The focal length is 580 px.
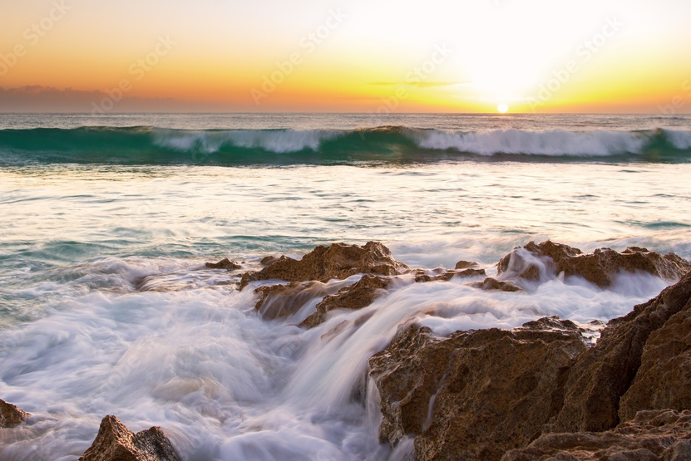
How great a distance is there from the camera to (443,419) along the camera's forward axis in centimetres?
262

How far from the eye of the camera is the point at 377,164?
20.6m

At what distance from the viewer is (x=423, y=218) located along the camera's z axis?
905cm

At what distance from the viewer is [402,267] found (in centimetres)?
530

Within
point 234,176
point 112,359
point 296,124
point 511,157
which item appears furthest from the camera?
point 296,124

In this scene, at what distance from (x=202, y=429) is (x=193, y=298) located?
2.14m

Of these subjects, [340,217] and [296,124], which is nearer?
[340,217]

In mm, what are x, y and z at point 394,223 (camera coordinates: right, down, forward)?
(729, -100, 8654)

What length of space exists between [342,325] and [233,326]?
990 mm

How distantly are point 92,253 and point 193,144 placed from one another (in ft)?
64.2

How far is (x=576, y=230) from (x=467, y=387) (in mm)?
5933

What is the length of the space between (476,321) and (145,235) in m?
5.64

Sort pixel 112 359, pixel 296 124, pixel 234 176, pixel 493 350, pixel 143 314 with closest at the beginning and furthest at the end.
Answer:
pixel 493 350, pixel 112 359, pixel 143 314, pixel 234 176, pixel 296 124

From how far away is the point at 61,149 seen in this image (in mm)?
23844

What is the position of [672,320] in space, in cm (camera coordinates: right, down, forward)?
(138, 38, 246)

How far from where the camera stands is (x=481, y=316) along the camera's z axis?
11.6ft

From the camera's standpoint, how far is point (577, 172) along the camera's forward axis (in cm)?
1788

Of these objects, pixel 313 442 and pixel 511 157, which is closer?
pixel 313 442

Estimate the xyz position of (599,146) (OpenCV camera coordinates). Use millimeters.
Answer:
(11447, -3793, 26241)

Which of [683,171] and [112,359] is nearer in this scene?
[112,359]

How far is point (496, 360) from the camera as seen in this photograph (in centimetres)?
270

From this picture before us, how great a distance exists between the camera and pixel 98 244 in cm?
733

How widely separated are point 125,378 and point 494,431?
2.46 metres
